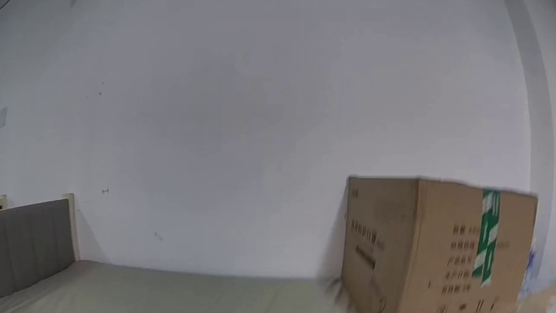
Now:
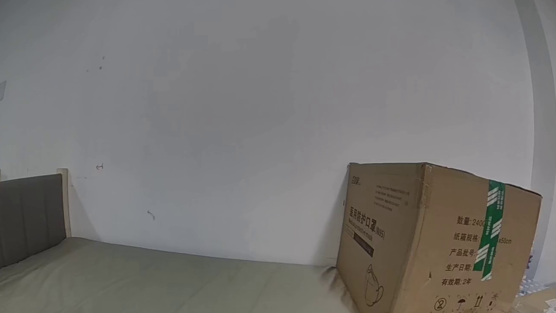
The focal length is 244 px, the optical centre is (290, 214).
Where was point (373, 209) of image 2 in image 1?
[373, 222]
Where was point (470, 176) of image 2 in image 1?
[464, 186]
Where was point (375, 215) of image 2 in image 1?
[374, 228]
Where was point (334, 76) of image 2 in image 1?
[329, 92]
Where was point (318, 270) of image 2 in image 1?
[323, 283]
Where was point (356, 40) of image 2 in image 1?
[348, 54]
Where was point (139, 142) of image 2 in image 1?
[142, 166]
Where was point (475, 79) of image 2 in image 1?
[467, 84]
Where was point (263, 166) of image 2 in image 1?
[264, 185]
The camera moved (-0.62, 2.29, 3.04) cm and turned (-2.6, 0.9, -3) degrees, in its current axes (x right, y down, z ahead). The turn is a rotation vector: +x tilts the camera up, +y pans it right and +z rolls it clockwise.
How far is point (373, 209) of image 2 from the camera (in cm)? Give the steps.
Same point in image 1: (373, 222)
Lens distortion: small
With the camera's turn undone = (373, 222) rotated by (2.6, -0.9, 3) degrees = (368, 215)
Disparity in y = 215 - 209 = 6 px, too small to triangulate
Depth by eye ≈ 78.2 cm
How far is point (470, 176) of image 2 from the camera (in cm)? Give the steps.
Same point in image 1: (464, 186)
Lens distortion: too large to triangulate
Depth by eye ≈ 49.6 cm
